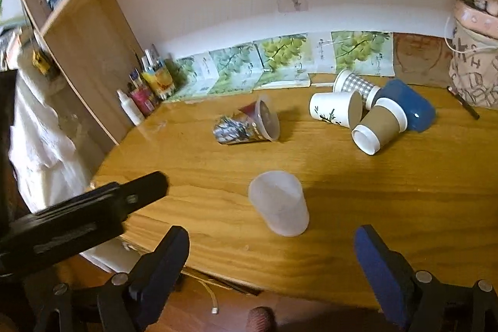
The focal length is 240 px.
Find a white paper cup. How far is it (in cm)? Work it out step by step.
Location: (341, 108)
Endpoints: (335, 92), (335, 124)
Apparent size = 124 - 92 = 32 px
True size ~ 5.6 cm
Distance from the camera = focal length * true size / apparent size = 240 * 5.6 / 32 = 42.0 cm
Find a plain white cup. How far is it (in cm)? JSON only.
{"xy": [276, 194], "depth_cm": 27.6}
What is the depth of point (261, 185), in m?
0.289
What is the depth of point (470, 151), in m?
0.320
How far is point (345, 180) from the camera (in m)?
0.363
